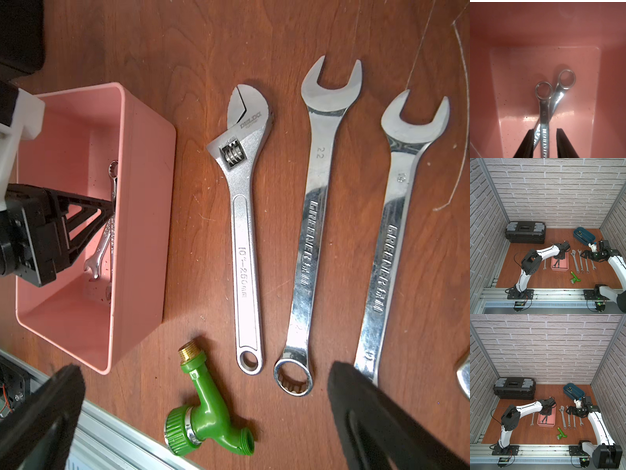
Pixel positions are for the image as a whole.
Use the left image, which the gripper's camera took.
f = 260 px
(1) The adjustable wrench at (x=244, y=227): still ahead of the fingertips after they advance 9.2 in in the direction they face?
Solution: no
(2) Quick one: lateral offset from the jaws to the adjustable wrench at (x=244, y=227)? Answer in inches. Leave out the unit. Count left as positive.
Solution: -1.1
